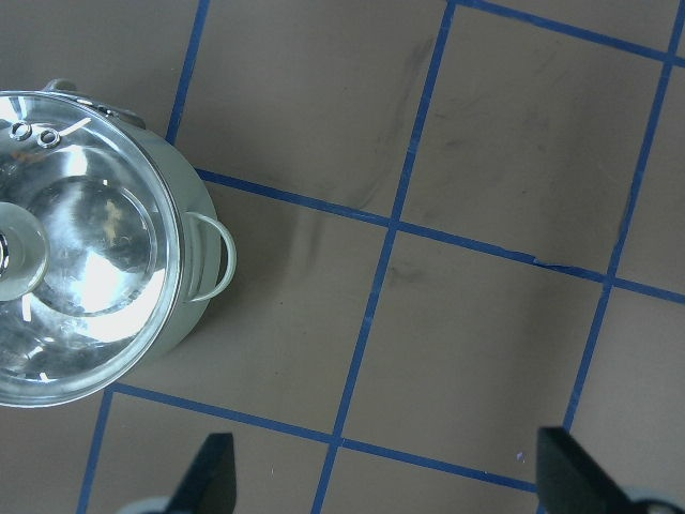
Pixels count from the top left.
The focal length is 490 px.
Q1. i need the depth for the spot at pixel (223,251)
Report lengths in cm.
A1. 48.0 centimetres

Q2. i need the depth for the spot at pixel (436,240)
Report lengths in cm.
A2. 51.5 centimetres

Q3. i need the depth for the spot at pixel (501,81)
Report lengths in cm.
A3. 50.7 centimetres

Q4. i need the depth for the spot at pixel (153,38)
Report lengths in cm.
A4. 49.5 centimetres

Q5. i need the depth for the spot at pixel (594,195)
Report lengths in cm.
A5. 51.6 centimetres

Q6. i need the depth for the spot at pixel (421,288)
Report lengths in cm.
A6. 51.8 centimetres

